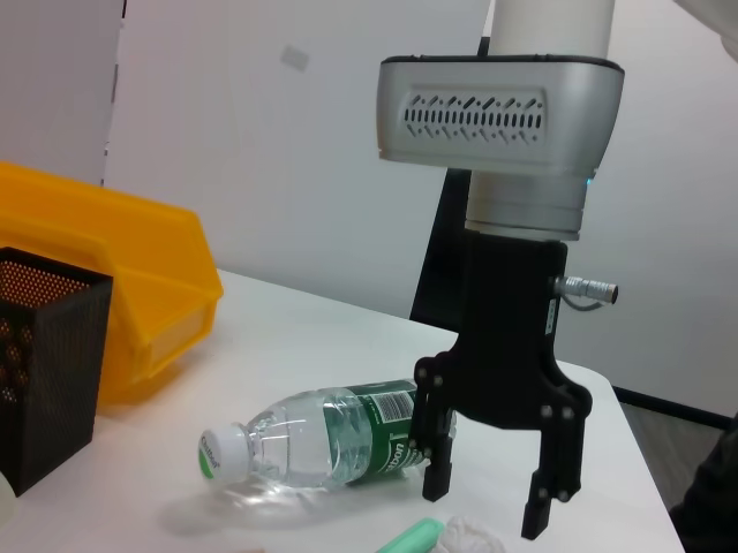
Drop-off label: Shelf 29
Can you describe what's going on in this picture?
A robot arm with a black two-fingered gripper hangs over a white table. A clear plastic bottle with a green label lies on its side near the gripper, and a yellow bin and a black mesh container stand on the left.
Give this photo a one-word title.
Robotics
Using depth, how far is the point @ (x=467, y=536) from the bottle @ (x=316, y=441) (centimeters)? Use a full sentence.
Going straight from the point @ (x=467, y=536) to the bottle @ (x=316, y=441) covers 10.0cm.
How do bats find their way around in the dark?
Many bats make high-pitched calls and listen for the echoes.
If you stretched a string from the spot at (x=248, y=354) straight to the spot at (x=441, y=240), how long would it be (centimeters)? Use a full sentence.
The distance separating the spot at (x=248, y=354) and the spot at (x=441, y=240) is roughly 142.1cm.
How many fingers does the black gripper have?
Two fingers
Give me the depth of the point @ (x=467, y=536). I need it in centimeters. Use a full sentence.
The estimated depth of the point @ (x=467, y=536) from the camera is 37.6cm.
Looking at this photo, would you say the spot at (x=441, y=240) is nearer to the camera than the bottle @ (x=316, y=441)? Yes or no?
no
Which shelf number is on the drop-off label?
Shelf 29
